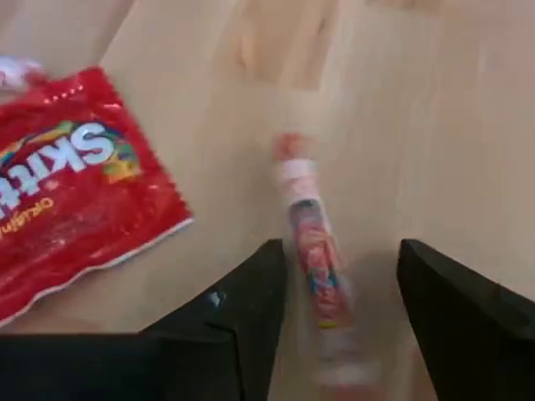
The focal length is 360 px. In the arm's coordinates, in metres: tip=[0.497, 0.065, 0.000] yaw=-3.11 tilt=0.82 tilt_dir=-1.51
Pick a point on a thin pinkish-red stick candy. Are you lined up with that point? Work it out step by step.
Thin pinkish-red stick candy: pixel (318, 262)
Going straight down, the gripper lands at: (352, 262)
Error right in the image: about -0.011 m
Error up in the image: about -0.001 m
Image right, in the arm's axes = (cos(yaw), sin(yaw)) = (cos(-3.11), sin(-3.11)) = (-1.000, -0.032)
Image up, in the arm's axes = (-sin(yaw), cos(yaw)) = (0.032, -1.000)
Move = error right * image right + error up * image up = -0.011 * (-1.000, -0.032) + (-0.001) * (0.032, -1.000) = (0.011, 0.001) m
New position = tip + move = (0.497, 0.065) + (0.011, 0.001) = (0.508, 0.066) m
Length of the move = sqrt(0.011^2 + 0.001^2) = 0.011 m
Lined up (within 0.02 m)? 0.011 < 0.02, so yes
